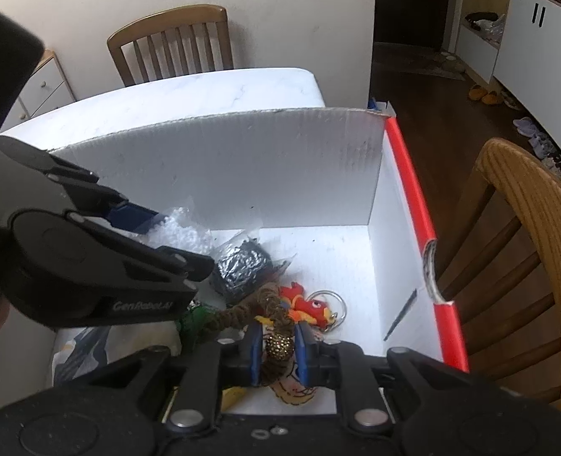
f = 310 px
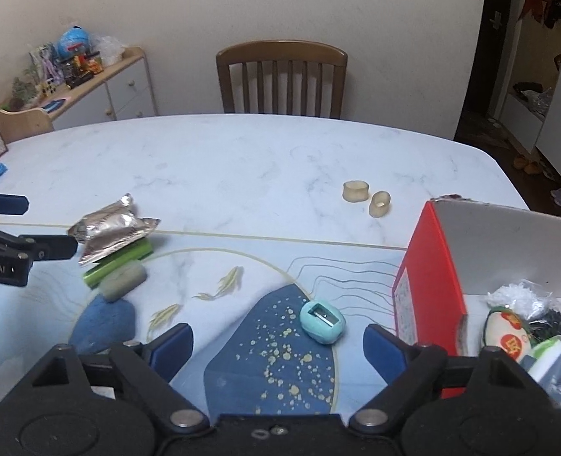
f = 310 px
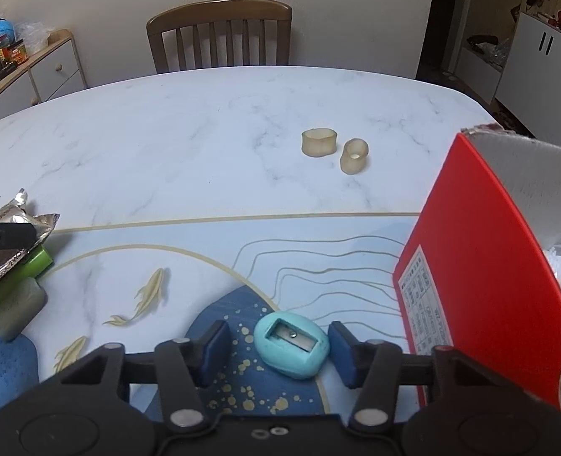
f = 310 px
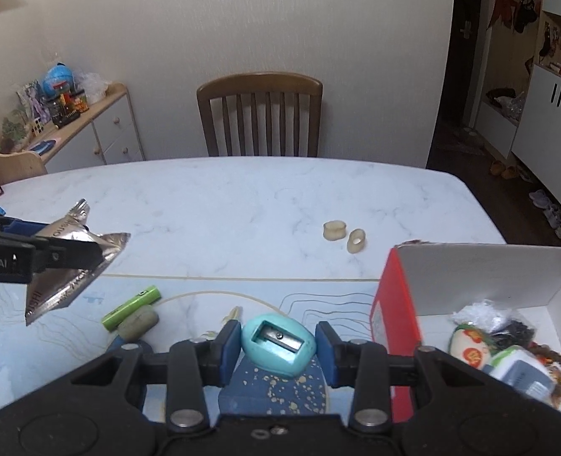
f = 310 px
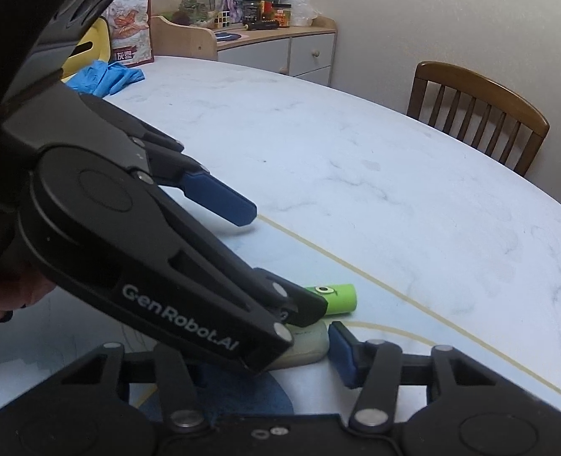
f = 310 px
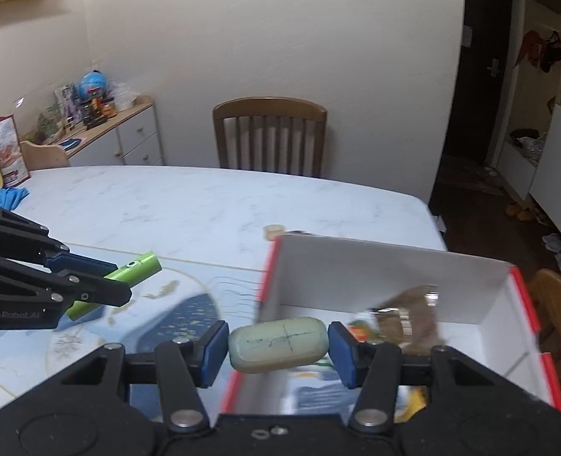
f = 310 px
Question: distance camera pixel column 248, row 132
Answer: ~126.4 cm

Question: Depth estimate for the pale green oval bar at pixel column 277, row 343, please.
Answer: ~12.9 cm

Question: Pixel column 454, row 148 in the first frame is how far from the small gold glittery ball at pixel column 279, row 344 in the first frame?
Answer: ~171.2 cm

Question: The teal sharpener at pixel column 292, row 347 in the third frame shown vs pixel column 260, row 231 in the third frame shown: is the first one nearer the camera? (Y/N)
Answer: Y

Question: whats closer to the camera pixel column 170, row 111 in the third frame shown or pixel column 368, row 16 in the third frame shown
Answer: Pixel column 170, row 111 in the third frame shown

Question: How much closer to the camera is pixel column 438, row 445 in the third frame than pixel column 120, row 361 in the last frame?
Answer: 3.3 cm

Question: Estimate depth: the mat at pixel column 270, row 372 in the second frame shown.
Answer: ~22.5 cm

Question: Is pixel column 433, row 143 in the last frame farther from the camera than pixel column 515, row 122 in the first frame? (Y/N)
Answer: N

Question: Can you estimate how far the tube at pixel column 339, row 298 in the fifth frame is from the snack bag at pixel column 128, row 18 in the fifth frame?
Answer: ~69.4 cm

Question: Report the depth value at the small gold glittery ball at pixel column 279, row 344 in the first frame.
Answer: ~13.2 cm

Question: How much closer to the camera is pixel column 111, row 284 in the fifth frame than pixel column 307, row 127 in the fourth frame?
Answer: 110.6 cm

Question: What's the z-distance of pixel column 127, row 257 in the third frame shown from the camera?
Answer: ~19.9 cm

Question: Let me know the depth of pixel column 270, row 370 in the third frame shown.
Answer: ~15.2 cm

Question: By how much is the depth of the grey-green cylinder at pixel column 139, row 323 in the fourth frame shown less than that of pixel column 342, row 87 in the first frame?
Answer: 89.7 cm

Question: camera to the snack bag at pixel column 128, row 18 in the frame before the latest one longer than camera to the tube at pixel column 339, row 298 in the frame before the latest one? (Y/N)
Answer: Y

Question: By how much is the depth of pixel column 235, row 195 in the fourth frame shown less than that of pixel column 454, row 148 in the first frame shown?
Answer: 96.8 cm

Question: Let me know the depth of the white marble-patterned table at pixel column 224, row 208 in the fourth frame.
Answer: ~48.2 cm

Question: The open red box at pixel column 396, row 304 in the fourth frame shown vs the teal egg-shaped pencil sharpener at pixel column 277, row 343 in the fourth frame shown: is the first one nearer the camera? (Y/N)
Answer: N

